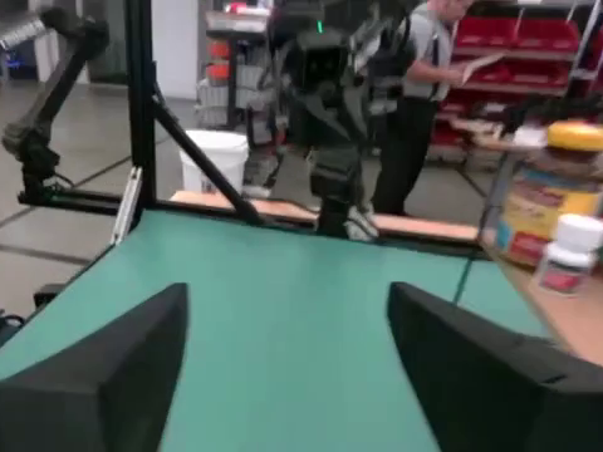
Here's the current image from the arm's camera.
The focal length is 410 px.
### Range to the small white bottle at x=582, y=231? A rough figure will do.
About 13 inches from the camera.

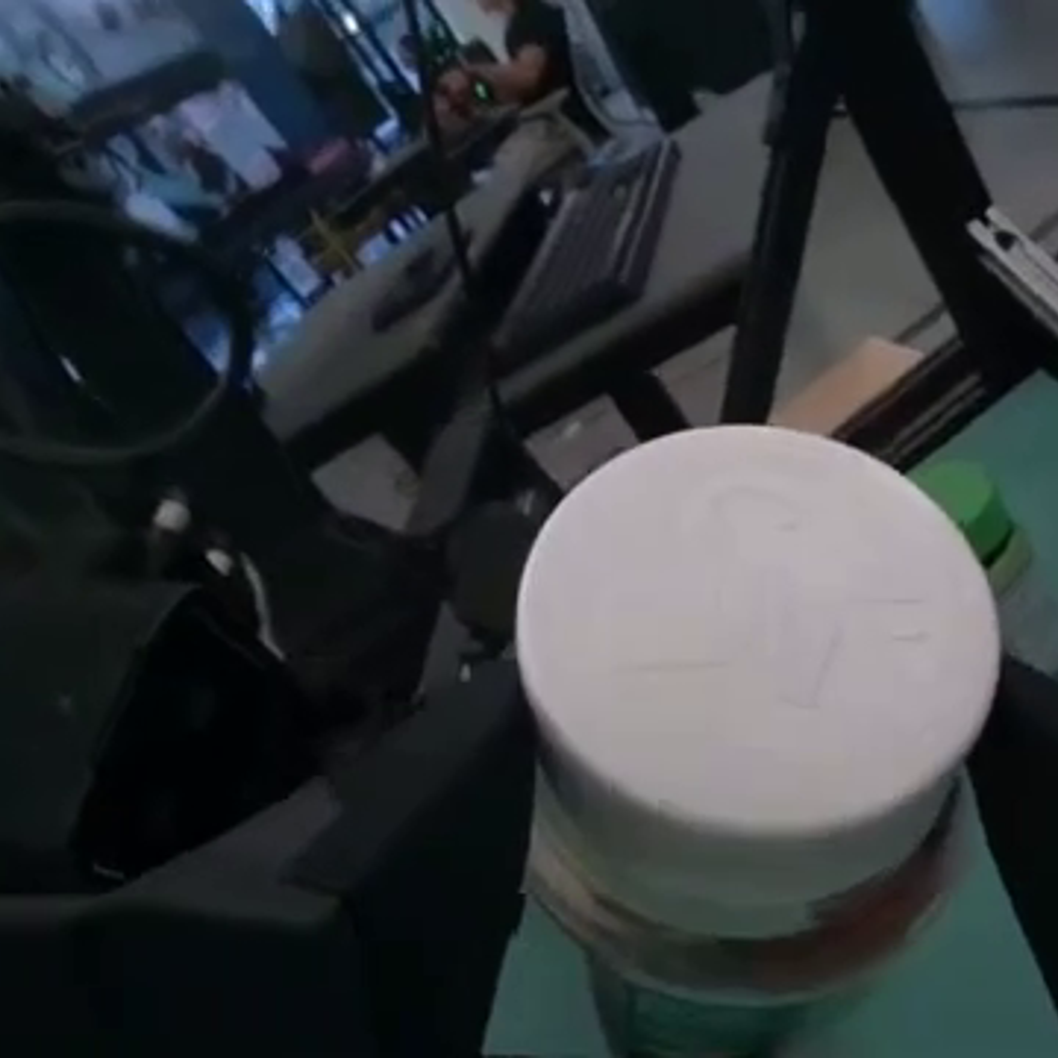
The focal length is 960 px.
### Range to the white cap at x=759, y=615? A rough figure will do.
About 4 inches from the camera.

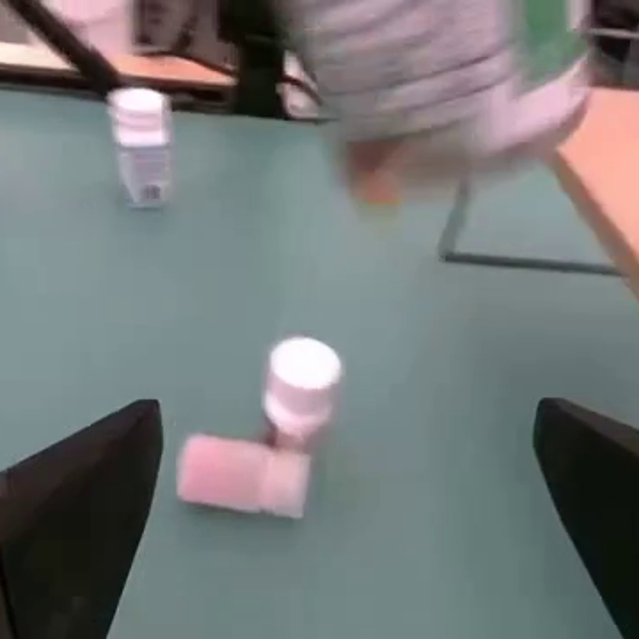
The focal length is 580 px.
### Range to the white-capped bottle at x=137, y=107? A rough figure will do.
About 17 inches from the camera.

